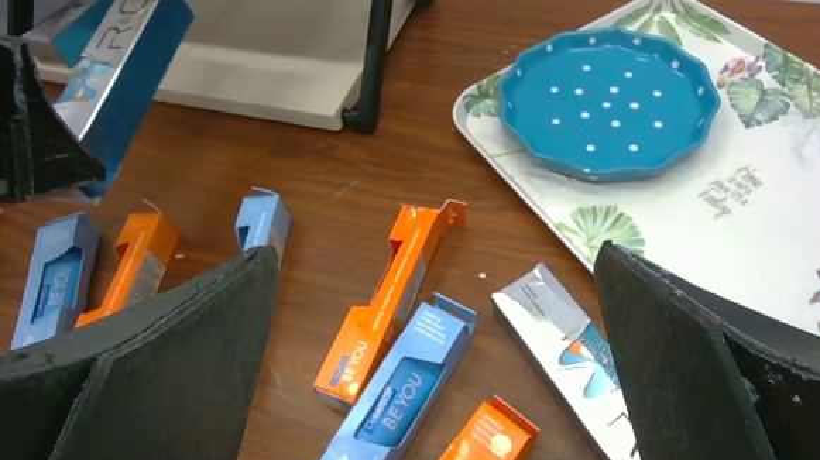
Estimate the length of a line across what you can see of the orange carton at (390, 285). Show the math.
Actual size ~ 16.0 cm
Edges: (325, 396), (436, 210)
Size in the image = sqrt((436 - 325)**2 + (396 - 210)**2) = 217 px
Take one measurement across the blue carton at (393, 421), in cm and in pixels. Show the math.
Actual size ~ 4.3 cm
Edges: (359, 399), (413, 434)
Size in the image = sqrt((413 - 359)**2 + (434 - 399)**2) = 64 px
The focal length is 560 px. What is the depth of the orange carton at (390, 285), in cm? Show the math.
Distance from the camera = focal length * actual size / size in the image = 560 * 16.0 / 217 = 41.3 cm
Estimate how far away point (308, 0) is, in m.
0.678
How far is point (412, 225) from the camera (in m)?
0.442
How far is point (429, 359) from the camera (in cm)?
37.8
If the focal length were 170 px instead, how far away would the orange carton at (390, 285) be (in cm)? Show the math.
Distance from the camera = focal length * actual size / size in the image = 170 * 16.0 / 217 = 12.5 cm
